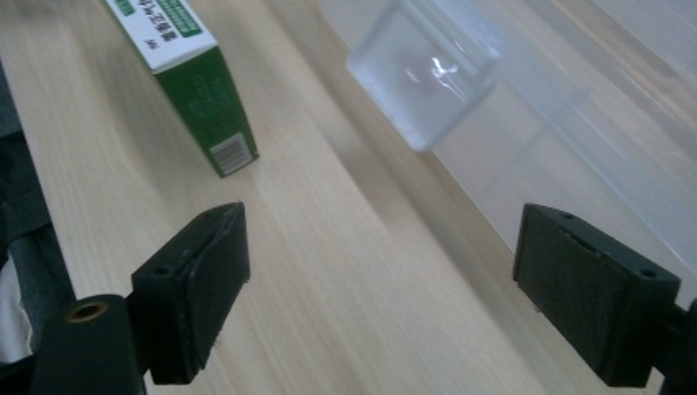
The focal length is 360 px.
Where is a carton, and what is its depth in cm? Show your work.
Location: (193, 91)
Endpoints: (164, 90), (221, 51)
Apparent size = sqrt((221 - 164)**2 + (90 - 51)**2) = 69 px
True size ~ 2.7 cm
Distance from the camera = focal length * true size / apparent size = 360 * 2.7 / 69 = 14.1 cm
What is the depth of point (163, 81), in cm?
13.3
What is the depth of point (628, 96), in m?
0.272
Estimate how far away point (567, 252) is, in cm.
8.0
